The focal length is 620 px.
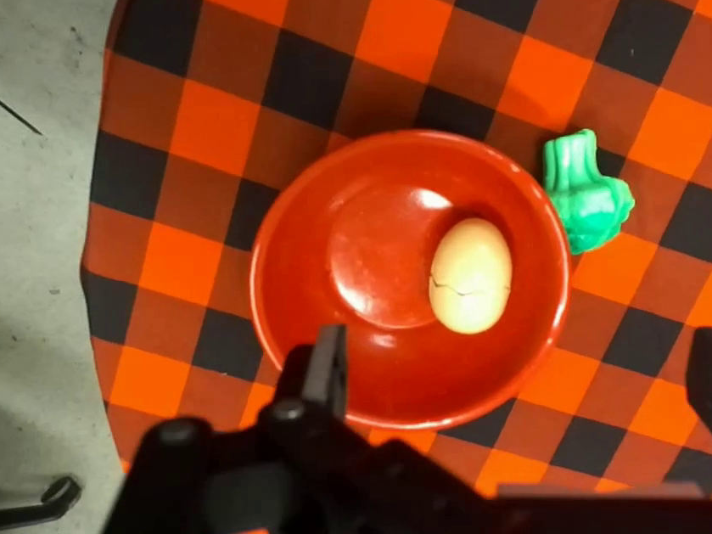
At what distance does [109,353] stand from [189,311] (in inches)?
2.28

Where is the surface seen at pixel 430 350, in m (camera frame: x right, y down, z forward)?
(0.046, 0.051, 0.377)

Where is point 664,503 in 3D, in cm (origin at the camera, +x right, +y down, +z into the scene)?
(4.7, 3.6, 9.2)

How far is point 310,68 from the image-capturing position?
0.336 m

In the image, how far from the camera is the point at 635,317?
376mm

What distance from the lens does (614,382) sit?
390mm

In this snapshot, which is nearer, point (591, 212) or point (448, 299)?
point (591, 212)

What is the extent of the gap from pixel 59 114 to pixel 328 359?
42.71 inches

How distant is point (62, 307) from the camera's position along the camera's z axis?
3.862 ft

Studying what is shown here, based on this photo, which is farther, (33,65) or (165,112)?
(33,65)

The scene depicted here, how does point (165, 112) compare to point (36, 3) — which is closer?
point (165, 112)

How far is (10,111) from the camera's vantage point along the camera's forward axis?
42.19 inches

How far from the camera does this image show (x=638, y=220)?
0.356 meters

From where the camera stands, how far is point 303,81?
1.107ft

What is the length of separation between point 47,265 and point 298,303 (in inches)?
37.32

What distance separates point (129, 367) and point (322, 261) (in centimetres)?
13.9

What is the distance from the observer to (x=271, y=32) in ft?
1.082

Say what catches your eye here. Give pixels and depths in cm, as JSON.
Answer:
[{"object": "green toy broccoli", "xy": [584, 194], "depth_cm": 30.6}, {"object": "bowl", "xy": [380, 250], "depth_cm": 36.6}, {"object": "egg", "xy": [470, 277], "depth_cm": 32.6}]
